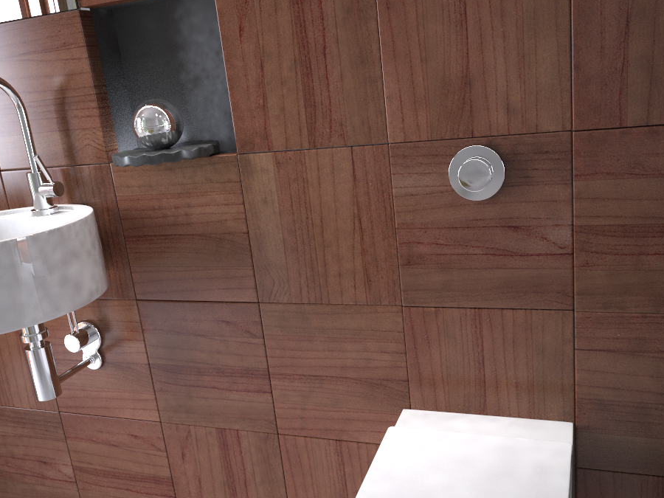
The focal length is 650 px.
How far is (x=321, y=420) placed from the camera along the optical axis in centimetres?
143

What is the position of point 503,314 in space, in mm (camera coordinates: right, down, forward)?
(318, 122, 1214)

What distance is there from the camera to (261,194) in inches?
52.0

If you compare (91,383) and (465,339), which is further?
(91,383)

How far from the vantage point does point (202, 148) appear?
1.31 metres

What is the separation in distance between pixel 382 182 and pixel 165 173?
1.56 feet

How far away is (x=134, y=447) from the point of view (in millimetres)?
1645

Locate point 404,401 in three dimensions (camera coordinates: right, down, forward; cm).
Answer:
(15, 31, 134)

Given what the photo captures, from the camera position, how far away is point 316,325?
53.7 inches

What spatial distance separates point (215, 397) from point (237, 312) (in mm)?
231

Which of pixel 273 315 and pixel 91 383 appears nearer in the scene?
pixel 273 315

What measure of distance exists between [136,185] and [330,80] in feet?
1.65

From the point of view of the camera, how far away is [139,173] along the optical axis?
141 cm

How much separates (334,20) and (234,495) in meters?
1.11

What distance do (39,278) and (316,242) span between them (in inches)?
20.6

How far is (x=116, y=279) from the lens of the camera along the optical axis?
1.51m

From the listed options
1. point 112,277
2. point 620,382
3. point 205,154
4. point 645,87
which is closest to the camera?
point 645,87

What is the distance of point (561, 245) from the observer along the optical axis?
3.75 ft

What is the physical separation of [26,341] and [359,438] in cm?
75

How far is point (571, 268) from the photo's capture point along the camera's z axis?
1.15m

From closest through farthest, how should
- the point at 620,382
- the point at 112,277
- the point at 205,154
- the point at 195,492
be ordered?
the point at 620,382, the point at 205,154, the point at 112,277, the point at 195,492

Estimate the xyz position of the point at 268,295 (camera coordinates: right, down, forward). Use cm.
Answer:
(-14, 10, 138)
